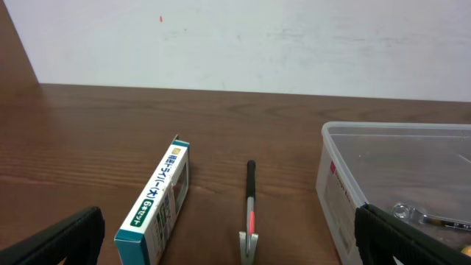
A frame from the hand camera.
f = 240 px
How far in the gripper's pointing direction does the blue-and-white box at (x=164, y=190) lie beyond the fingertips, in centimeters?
Something like 11.0 centimeters.

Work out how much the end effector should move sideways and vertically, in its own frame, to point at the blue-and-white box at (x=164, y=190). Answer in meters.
The gripper should go 0.069 meters left and 0.077 meters down.

